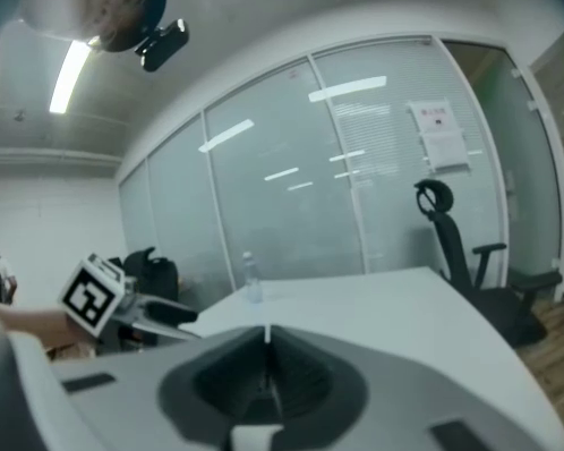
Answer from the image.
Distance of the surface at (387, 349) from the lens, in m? 0.295
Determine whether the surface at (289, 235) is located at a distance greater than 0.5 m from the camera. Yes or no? Yes.
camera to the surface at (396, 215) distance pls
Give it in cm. 98.2
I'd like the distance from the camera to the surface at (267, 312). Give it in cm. 60.8
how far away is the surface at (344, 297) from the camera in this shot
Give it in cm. 60.9
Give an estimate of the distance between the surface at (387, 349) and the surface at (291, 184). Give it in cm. 109.2
